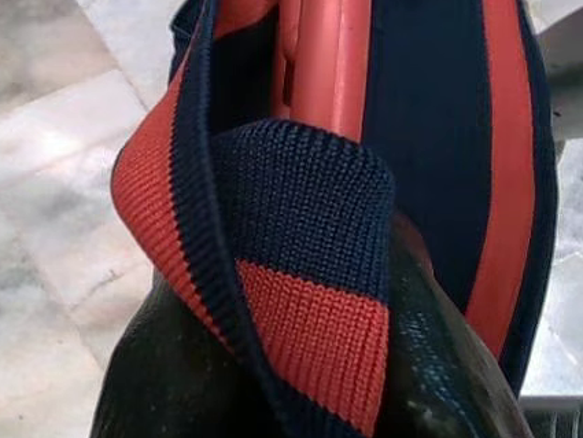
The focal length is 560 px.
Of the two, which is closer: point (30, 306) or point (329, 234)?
point (329, 234)

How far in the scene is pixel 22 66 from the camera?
886mm

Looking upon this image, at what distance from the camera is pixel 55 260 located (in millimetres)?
825

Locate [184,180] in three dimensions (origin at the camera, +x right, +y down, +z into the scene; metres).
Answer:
(-0.012, -0.004, 0.063)

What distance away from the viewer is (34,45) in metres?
0.895

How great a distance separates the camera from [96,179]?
2.811 feet

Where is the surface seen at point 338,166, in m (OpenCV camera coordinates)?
(0.005, -0.006, 0.062)

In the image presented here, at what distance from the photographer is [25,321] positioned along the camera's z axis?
2.636ft

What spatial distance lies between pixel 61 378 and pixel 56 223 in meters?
0.233

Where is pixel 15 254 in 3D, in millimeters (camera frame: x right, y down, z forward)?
(-427, 56, 823)

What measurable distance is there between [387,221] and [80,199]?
0.857 m

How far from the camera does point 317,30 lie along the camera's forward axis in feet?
0.243

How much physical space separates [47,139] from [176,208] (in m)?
0.899

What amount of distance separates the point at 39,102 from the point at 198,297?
937 mm

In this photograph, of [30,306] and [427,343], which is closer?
[427,343]

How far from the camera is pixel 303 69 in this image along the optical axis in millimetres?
74

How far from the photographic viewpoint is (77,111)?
2.879ft

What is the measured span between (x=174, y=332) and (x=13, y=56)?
992mm

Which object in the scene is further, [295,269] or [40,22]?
[40,22]

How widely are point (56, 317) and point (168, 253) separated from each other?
0.832 metres

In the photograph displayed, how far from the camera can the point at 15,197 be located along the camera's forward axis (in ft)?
2.762
